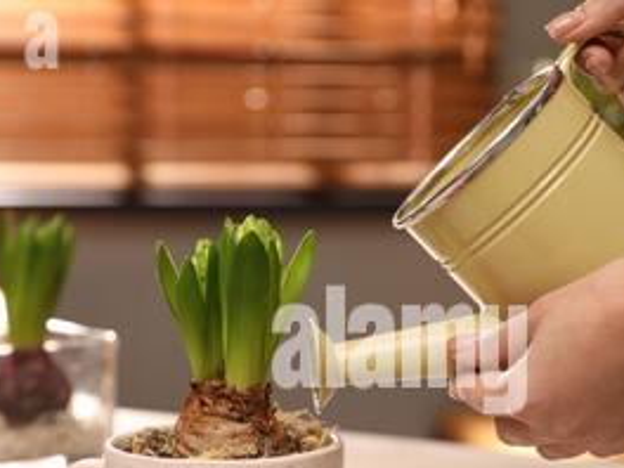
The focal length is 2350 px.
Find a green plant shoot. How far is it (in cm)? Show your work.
Location: (232, 299)
Endpoints: (202, 381), (261, 218)
Size in the image = √((261 - 202)² + (381 - 218)²) = 173 px
Physical size ≈ 7.6 cm
Distance from the camera = focal length × physical size / size in the image = 2350 × 7.6 / 173 = 103.2 cm
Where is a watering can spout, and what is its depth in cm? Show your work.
Location: (391, 358)
Endpoints: (313, 377), (497, 327)
Size in the image = √((497 - 313)² + (377 - 327)²) = 191 px
Physical size ≈ 8.3 cm
Distance from the camera = focal length × physical size / size in the image = 2350 × 8.3 / 191 = 102.1 cm
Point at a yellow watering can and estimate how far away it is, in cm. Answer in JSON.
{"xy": [525, 213], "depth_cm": 102.7}
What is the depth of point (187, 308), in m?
1.030
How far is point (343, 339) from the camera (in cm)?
104.3
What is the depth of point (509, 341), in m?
0.987
